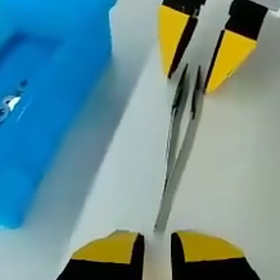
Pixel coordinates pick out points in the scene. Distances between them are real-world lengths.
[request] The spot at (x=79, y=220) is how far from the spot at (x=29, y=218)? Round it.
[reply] About 3 centimetres, straight-line.
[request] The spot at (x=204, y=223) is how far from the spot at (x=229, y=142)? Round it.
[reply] About 5 centimetres, straight-line.
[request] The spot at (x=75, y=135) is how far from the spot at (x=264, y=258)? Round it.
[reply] About 13 centimetres, straight-line.
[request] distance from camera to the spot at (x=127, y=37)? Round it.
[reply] It's 22 centimetres away.
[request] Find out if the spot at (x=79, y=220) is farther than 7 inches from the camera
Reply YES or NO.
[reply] NO
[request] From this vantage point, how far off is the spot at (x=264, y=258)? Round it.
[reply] Close to 12 centimetres.
